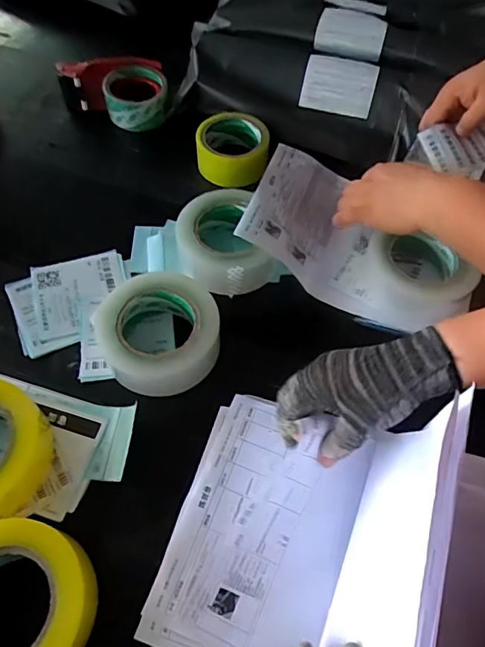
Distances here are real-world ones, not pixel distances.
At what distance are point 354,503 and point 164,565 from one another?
0.18 meters

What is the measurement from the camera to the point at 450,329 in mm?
371

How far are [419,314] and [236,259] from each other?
0.714 ft

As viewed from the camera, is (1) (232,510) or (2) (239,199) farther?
(2) (239,199)

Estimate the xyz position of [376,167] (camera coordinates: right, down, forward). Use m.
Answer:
(0.154, -0.179, 0.549)

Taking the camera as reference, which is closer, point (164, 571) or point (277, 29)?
point (164, 571)

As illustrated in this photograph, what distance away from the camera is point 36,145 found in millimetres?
690

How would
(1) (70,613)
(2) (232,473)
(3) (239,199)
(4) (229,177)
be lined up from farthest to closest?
(4) (229,177) → (3) (239,199) → (2) (232,473) → (1) (70,613)

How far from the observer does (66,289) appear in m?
0.55

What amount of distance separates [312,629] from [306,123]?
635 mm

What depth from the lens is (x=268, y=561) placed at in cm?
41.1

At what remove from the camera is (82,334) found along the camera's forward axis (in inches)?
20.71

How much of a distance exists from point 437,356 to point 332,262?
25.0cm

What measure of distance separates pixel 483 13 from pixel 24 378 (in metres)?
0.91

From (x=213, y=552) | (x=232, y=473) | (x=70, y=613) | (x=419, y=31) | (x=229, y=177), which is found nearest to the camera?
(x=70, y=613)

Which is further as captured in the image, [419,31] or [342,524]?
[419,31]

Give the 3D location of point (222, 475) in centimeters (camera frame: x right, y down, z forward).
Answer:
(-1.8, 14.3, 44.9)

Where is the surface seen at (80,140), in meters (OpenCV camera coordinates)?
(-0.239, -0.270, 0.709)

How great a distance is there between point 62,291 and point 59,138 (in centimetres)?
28.5

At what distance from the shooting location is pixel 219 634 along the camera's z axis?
1.269 feet

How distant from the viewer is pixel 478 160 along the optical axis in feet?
2.08

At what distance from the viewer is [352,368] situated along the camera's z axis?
14.99 inches

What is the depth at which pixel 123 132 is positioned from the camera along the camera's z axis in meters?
0.72
